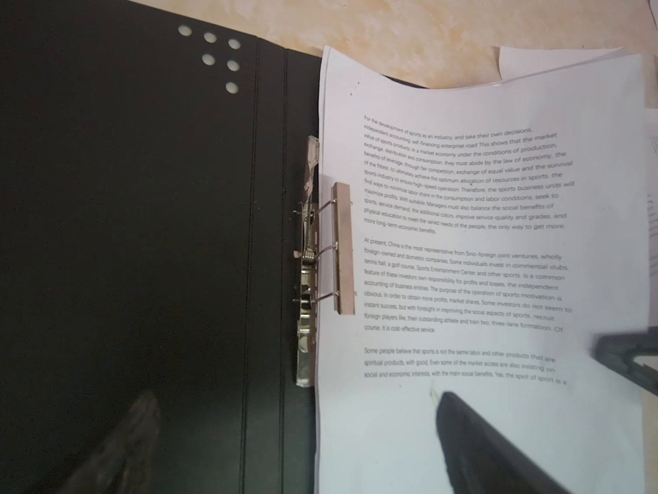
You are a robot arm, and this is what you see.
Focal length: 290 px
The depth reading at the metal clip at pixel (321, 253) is 0.165 metres.
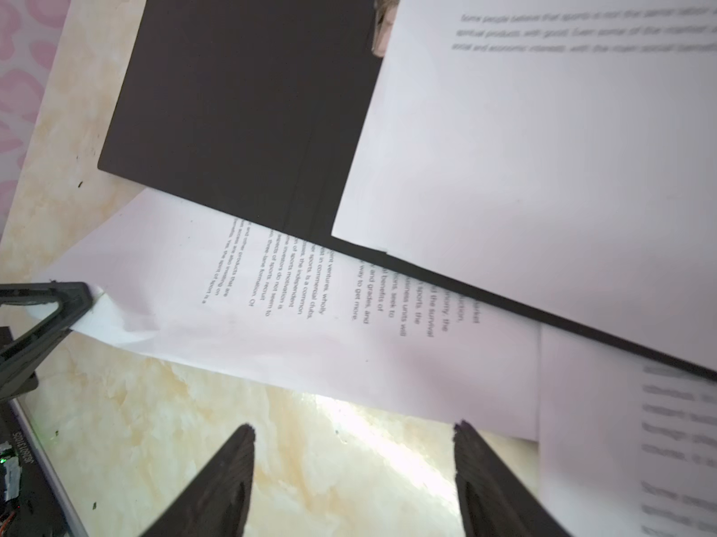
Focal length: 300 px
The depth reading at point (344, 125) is 0.174 metres.
